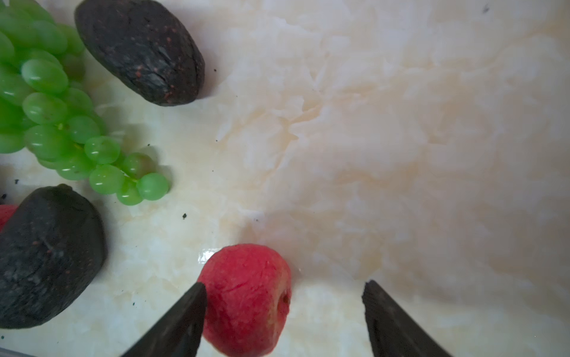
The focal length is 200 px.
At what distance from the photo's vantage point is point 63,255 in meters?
0.133

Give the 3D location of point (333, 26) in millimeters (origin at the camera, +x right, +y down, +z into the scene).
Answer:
(34, -95, 133)

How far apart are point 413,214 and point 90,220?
0.233m

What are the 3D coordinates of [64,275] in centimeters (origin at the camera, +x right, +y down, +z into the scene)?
(-14.7, 6.1, 13.4)

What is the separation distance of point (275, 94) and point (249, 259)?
0.103m

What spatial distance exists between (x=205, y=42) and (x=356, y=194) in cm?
15.1

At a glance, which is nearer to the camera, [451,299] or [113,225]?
[451,299]

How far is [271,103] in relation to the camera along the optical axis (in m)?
0.142

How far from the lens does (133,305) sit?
0.166 m

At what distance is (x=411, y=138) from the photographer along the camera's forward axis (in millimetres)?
127

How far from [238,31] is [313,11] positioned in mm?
54

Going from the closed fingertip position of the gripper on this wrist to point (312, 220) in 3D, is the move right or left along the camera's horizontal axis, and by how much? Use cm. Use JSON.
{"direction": "right", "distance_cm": 2.2}

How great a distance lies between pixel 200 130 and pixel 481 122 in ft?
0.608

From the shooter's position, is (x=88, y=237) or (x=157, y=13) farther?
(x=88, y=237)

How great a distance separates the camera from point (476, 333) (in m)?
0.123

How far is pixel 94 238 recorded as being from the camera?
0.502 ft

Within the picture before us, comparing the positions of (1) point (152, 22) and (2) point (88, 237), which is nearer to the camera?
(1) point (152, 22)

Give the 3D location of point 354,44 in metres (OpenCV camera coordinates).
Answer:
(0.047, -0.082, 0.131)

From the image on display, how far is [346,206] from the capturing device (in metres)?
0.135

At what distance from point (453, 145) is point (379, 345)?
0.114 meters

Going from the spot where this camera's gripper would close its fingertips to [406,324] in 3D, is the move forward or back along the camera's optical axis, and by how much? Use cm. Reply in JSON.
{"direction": "back", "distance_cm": 2.8}

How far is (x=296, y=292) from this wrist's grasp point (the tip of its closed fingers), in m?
0.055

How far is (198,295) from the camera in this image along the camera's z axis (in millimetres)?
86

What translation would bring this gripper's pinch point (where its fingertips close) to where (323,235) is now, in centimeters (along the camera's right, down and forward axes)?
(2.9, -1.3, 4.4)

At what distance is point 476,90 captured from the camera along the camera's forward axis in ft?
0.394
